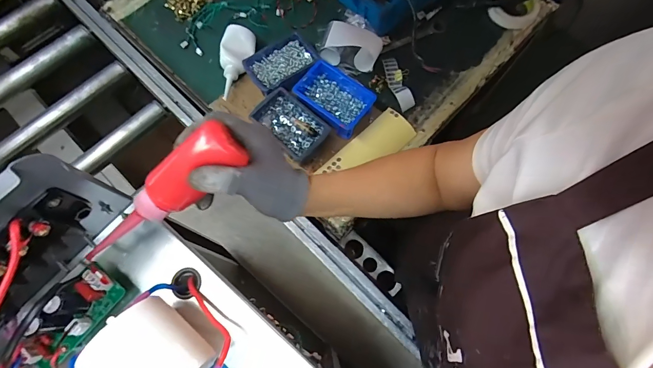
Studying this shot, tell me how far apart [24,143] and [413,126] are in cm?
84.8

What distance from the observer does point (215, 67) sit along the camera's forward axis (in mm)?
771

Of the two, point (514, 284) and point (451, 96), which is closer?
point (514, 284)

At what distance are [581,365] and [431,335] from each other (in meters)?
0.286

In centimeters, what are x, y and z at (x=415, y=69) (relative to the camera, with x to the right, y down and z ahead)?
(18.9, -24.4, 74.2)

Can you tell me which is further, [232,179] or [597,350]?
[232,179]

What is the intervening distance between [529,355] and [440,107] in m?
0.617

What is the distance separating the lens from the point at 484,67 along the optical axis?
2.612ft

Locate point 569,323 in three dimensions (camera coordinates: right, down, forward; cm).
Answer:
(14.2, 8.2, 20.4)

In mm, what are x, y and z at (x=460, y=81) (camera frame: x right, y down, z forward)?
(301, -229, 781)

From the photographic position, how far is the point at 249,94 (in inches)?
29.28

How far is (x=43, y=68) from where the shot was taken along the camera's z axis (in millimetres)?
825

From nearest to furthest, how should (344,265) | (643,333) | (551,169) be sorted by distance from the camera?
(643,333), (551,169), (344,265)

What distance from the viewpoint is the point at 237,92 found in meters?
0.747

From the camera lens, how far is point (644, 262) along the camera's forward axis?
18.6 cm

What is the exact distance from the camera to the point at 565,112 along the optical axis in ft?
0.751

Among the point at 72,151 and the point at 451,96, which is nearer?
the point at 451,96

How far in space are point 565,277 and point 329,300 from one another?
1.590 feet

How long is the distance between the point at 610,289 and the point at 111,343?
0.336 metres

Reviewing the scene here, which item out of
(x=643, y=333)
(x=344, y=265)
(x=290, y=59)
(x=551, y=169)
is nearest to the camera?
(x=643, y=333)

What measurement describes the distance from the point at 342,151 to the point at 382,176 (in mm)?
309

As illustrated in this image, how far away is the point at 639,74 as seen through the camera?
198 millimetres

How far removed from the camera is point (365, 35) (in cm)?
72.4
